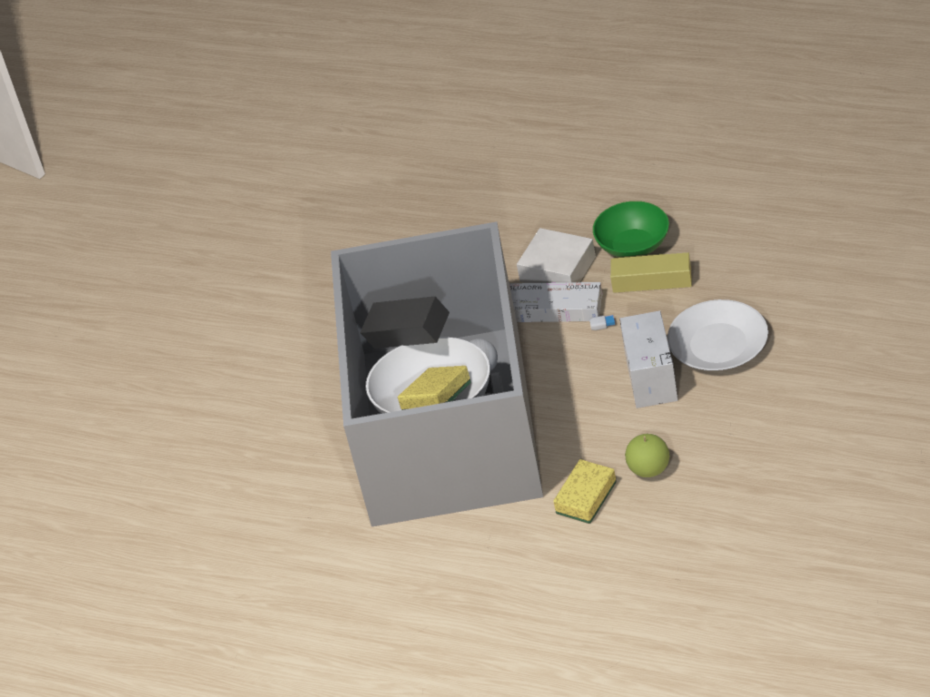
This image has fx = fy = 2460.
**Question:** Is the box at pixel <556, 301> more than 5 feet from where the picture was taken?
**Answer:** yep

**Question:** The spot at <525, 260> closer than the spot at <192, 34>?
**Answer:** yep

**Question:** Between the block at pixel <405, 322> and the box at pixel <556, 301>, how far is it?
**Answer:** 1.1 feet

